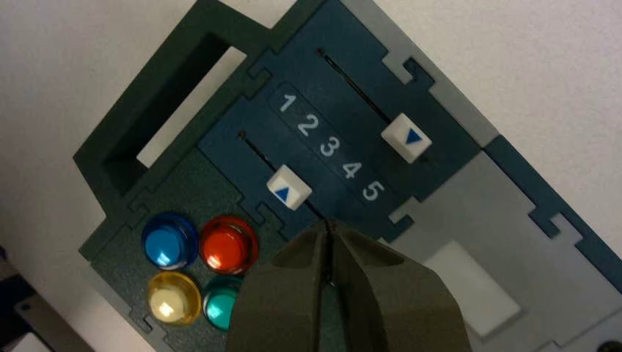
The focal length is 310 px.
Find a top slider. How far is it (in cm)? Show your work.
Position in the image: (405, 138)
Endpoints: (391, 123), (422, 154)
Apparent span = √((422 - 391)² + (154 - 123)²) = 44 px
True span ≈ 1.9 cm
Distance = focal length · true span / apparent span = 310 · 1.9 / 44 = 13.4 cm
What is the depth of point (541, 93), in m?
0.213
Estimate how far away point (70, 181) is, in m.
0.273
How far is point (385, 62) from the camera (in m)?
0.143
